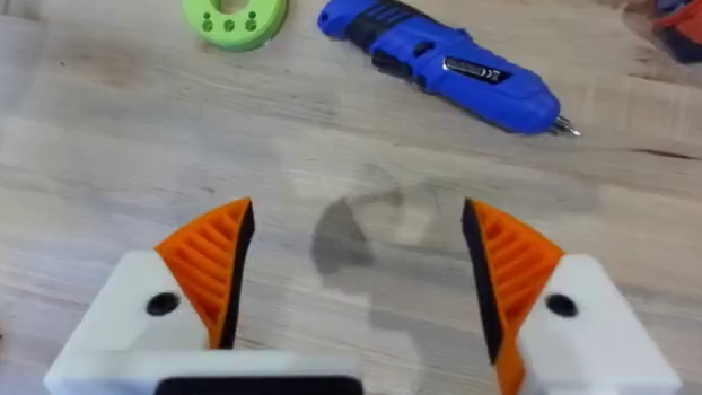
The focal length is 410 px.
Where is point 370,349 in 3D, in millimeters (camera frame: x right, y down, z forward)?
(17, 133, 362)

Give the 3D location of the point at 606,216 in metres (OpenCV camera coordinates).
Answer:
(0.213, 0.016, 0.341)

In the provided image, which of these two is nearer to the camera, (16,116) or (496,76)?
(496,76)

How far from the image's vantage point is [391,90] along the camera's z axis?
0.358 metres

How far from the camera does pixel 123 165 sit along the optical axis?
38.4cm

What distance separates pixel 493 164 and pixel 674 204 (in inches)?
5.88

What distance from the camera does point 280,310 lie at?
370 millimetres

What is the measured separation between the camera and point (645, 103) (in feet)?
1.105

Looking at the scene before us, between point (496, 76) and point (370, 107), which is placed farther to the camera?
point (370, 107)

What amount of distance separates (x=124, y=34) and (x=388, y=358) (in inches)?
14.92

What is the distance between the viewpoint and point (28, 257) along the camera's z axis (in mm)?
394

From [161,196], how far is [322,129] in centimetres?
16.0

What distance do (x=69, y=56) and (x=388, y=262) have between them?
35.2 cm

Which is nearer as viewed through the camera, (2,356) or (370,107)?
(370,107)

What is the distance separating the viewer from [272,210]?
0.370 meters

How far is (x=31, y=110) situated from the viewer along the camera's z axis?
0.392m

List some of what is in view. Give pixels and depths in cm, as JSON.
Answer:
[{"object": "blue electric screwdriver", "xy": [449, 66], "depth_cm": 31.1}]

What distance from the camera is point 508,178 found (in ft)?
1.144
